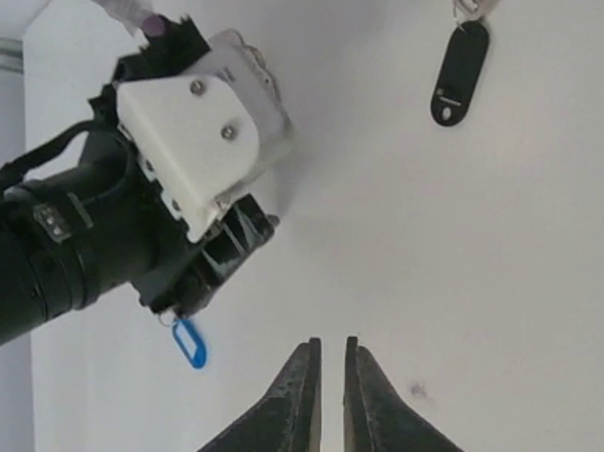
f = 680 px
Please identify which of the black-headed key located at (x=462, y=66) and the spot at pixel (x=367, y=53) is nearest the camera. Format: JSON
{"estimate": "black-headed key located at (x=462, y=66)"}

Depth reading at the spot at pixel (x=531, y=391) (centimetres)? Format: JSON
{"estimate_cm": 27.8}

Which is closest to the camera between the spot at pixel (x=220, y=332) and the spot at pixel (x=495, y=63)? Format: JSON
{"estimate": "spot at pixel (x=495, y=63)"}

